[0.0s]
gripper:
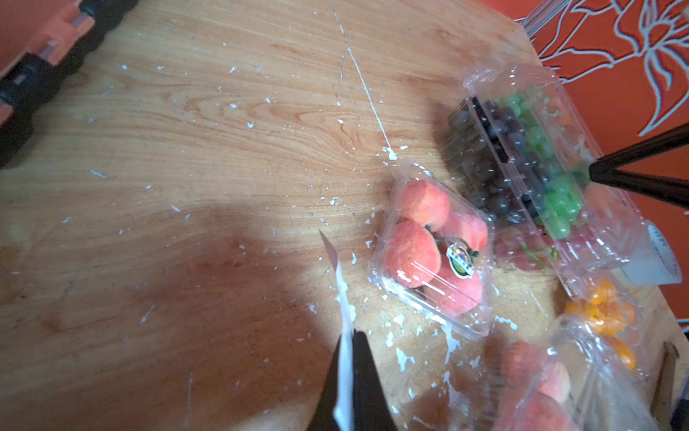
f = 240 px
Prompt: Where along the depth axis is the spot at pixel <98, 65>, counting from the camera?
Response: About 14.4 cm.

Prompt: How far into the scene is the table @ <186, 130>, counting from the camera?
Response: About 15.6 cm.

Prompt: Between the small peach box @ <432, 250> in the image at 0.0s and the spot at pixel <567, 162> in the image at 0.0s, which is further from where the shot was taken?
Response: The spot at pixel <567, 162> in the image at 0.0s.

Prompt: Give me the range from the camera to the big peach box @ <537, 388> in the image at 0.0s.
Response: About 15.8 cm.

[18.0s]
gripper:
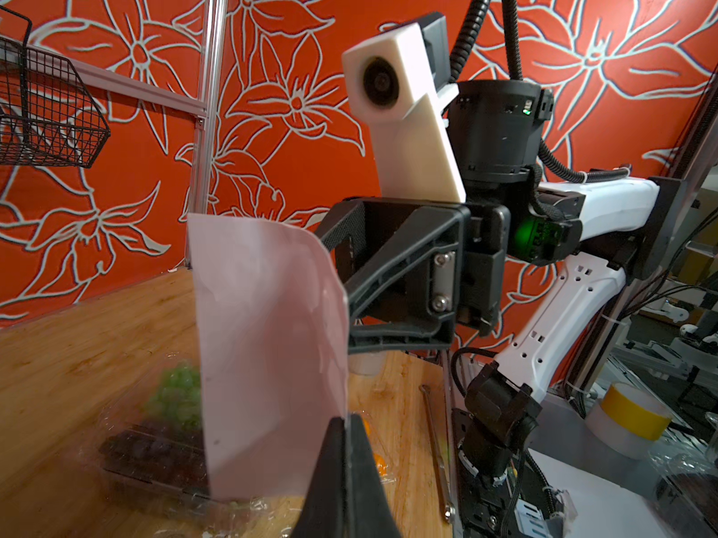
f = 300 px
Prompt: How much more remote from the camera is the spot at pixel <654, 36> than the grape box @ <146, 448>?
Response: About 27.0 cm.

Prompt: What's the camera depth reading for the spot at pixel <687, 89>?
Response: About 57.4 cm.

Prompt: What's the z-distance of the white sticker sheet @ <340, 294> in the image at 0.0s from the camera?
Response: About 16.7 cm.

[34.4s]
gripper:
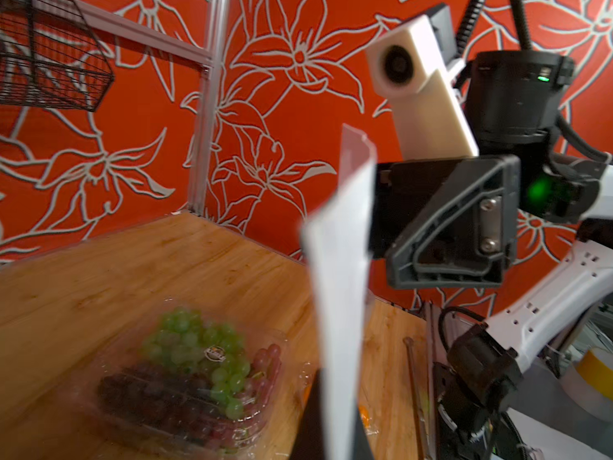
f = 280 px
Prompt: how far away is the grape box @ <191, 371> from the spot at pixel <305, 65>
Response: About 66.4 cm.

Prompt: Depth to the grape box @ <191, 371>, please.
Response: About 33.2 cm.

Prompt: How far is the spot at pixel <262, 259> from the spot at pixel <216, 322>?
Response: About 31.6 cm.

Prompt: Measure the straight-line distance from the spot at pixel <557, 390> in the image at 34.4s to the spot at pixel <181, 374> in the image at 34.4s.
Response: About 70.6 cm.

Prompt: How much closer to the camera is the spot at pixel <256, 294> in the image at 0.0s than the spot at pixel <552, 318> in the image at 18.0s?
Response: 28.4 cm.

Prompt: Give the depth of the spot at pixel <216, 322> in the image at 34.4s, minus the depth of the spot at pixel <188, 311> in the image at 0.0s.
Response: 26.6 cm.

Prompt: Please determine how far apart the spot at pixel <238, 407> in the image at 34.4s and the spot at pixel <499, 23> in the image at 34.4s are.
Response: About 76.7 cm.

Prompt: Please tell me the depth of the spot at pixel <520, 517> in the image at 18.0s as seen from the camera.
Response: About 42.0 cm.

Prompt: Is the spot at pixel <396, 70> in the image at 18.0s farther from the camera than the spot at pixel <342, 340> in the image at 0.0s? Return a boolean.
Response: True

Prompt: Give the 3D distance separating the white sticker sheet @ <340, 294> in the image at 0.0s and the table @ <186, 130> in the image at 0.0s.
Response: About 14.4 cm.

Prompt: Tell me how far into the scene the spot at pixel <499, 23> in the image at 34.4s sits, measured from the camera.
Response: About 52.3 cm.

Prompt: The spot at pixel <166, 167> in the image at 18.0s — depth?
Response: About 70.0 cm.

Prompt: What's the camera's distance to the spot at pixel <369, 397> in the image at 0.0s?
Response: About 6.4 cm.

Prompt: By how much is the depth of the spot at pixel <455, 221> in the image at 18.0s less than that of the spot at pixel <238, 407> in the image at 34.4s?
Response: 17.5 cm.

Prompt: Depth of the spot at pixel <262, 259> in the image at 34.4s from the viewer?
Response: About 70.5 cm.

